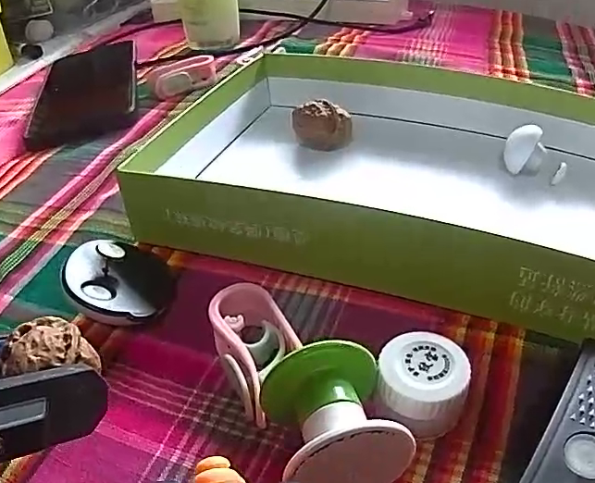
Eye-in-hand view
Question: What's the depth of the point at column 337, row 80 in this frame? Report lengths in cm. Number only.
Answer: 31.7

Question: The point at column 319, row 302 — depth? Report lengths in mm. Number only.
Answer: 203

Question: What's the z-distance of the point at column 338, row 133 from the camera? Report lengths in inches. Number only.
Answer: 11.1

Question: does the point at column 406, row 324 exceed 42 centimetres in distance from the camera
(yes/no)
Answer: No

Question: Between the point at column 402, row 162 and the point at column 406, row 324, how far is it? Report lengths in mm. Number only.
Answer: 110

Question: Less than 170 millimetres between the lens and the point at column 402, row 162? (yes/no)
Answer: No

